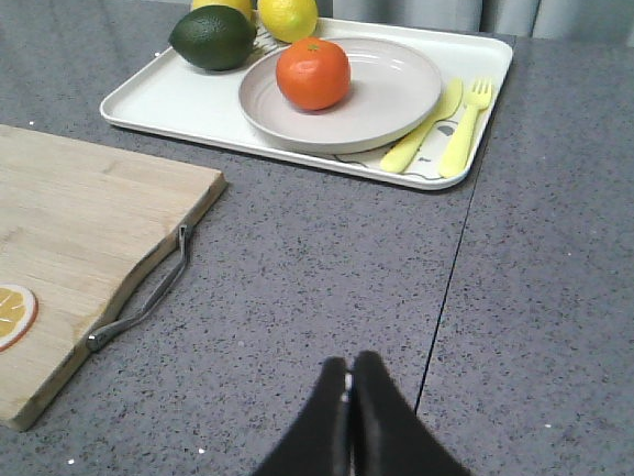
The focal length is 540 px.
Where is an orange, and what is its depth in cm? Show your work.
Pixel: (313, 73)
Edge pixels: (276, 73), (349, 73)
Span in the image = 349 - 276 = 73 px
True span ≈ 7.0 cm
Depth = focal length × true span / span in the image = 540 × 7.0 / 73 = 51.8 cm
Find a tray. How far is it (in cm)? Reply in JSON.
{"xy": [174, 100], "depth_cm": 57.0}
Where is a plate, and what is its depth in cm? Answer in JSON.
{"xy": [397, 84], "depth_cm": 57.2}
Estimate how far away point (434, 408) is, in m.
0.320
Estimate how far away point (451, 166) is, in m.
0.462
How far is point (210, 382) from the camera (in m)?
0.340
